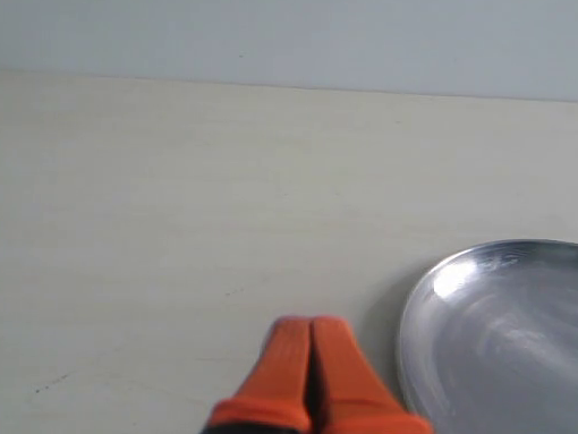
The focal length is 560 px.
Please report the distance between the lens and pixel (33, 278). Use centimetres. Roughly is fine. About 38 cm.
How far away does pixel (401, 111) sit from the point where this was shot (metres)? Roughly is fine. It's roughly 0.63 m from the lens.
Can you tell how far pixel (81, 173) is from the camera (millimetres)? Its depth is about 482 mm.
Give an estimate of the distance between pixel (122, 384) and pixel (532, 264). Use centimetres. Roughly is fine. approx 29 cm
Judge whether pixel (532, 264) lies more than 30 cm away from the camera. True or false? true
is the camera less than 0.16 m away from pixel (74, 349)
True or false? false
